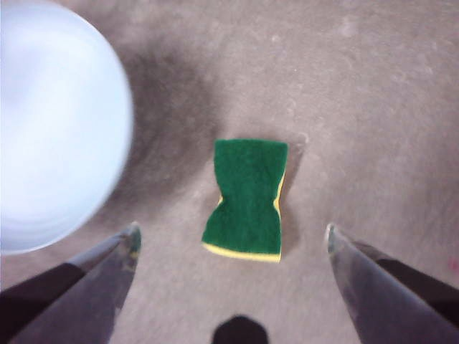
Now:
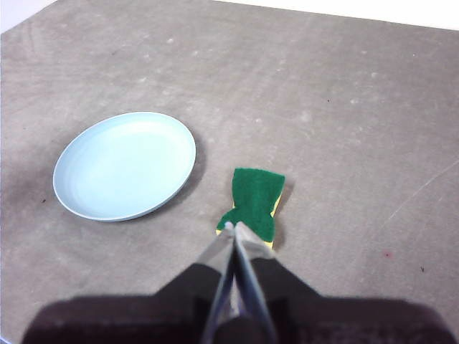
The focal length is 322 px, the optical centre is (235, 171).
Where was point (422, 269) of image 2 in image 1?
out of view
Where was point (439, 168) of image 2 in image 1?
out of view
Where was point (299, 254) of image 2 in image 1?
[327, 260]
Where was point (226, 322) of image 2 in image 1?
on the gripper
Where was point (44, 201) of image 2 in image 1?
hidden
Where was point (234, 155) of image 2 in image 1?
[240, 101]
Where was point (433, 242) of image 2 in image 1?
out of view
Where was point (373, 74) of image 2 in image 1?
out of view
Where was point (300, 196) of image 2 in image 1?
[333, 168]
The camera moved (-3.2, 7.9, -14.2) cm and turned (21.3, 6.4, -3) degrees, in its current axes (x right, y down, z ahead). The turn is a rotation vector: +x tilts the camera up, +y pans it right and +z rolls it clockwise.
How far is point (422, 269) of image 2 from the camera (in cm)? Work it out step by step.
Match in image 1: out of view, so can't triangulate
Estimated depth ≈ 35.7 cm
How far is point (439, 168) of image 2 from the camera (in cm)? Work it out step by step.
Match in image 1: out of view, so can't triangulate
Estimated depth ≈ 43.8 cm
